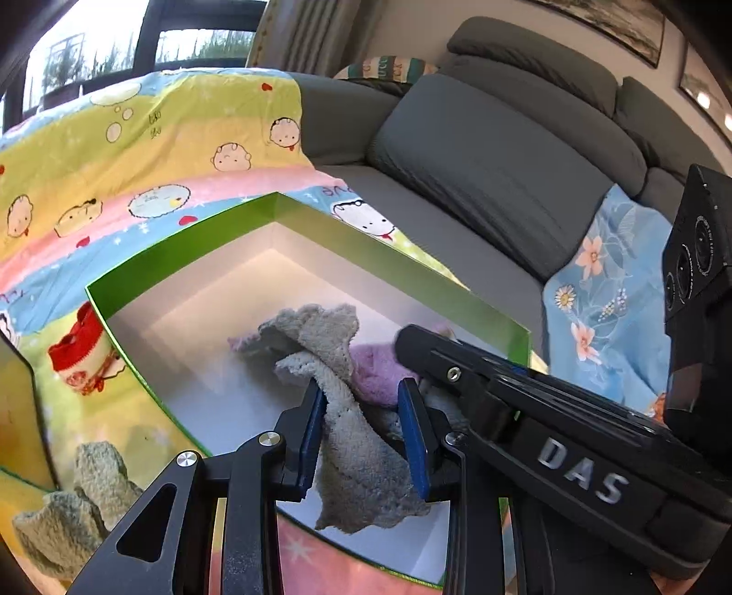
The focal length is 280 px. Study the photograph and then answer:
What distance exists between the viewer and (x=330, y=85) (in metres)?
0.504

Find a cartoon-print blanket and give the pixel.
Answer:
(137, 151)

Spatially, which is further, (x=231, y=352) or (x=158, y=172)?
(x=158, y=172)

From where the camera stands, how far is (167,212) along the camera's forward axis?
0.281 metres

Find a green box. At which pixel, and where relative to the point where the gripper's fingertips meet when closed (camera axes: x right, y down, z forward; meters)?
(183, 243), offset (-0.131, -0.086, 0.042)

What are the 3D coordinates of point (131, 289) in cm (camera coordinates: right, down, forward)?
(-16.5, -1.7, 15.1)

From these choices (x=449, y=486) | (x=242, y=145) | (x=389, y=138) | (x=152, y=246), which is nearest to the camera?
(x=449, y=486)

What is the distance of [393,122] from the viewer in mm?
582

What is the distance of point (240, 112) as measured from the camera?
1.243 ft

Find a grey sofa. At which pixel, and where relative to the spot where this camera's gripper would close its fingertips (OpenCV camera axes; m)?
(481, 151), offset (0.253, -0.383, 0.368)

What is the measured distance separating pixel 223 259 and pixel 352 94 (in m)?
0.600

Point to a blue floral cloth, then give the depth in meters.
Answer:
(595, 293), 0.436 meters

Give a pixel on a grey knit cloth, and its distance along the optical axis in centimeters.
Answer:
(357,453), 9.3 centimeters

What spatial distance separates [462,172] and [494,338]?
447 mm

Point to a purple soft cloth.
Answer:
(378, 373)

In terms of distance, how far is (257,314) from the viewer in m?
0.218

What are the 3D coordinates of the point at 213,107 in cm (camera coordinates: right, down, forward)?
(-26.0, -35.7, 34.0)

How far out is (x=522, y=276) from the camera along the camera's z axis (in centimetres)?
48.4

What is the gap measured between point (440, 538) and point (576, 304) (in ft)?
1.747

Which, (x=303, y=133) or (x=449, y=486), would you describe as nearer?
(x=449, y=486)

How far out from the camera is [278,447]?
0.070 metres

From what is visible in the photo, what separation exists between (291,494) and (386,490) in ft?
0.151

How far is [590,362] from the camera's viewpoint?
1.310 ft
